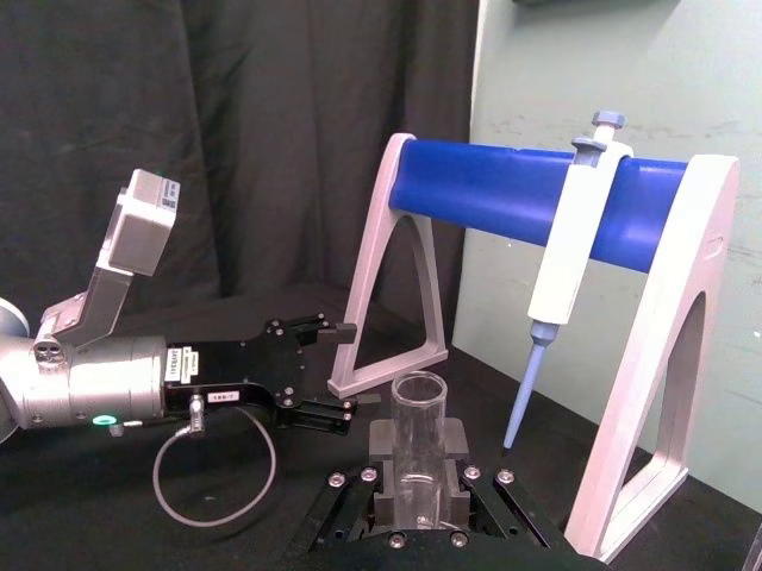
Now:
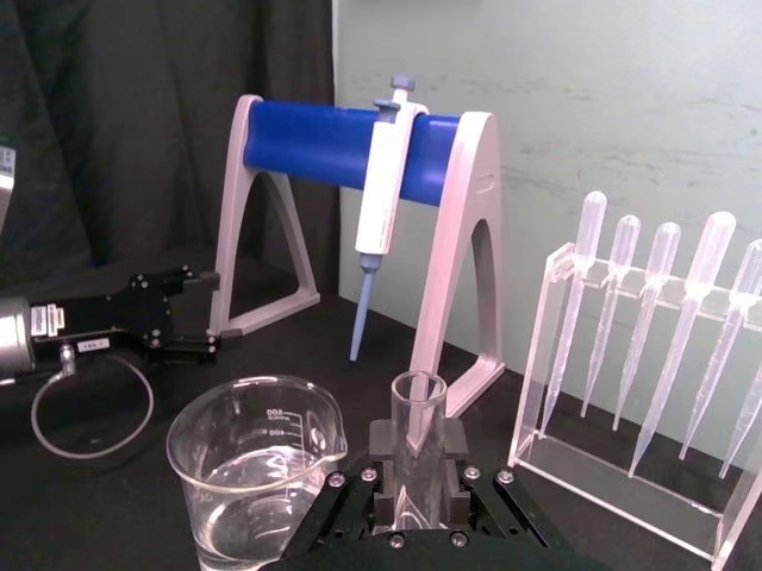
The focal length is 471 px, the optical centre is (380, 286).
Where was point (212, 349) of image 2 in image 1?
[347, 416]
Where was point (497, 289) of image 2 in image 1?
[698, 379]
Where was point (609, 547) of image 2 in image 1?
out of view
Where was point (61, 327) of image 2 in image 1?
[194, 374]
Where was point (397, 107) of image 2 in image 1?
[602, 148]
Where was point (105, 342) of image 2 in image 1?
[235, 394]
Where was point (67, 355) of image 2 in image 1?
[196, 406]
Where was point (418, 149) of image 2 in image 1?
[619, 199]
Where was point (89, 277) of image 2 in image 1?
[216, 308]
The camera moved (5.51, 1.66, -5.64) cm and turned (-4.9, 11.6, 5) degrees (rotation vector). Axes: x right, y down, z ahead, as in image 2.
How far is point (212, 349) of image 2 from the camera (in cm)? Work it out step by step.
Same point in image 1: (347, 416)
Lens distortion: small
Corrected for the turn = (347, 416) rotated by (4.9, -11.6, -5) degrees = (260, 384)
Shift in x = 260 - 212 = 48 px
Pixels from centre = 260 - 380 = -120 px
Depth = (focal length × move right - pixels from centre × move ahead) / shift = (471 × 5.51 - (-120) × (-5.64)) / 48 = (2595.21 - 676.8) / 48 = 1918.41 / 48 = 40.0 cm
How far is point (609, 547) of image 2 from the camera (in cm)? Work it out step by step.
Same point in image 1: out of view, so can't triangulate
Depth ≈ 33.2 cm
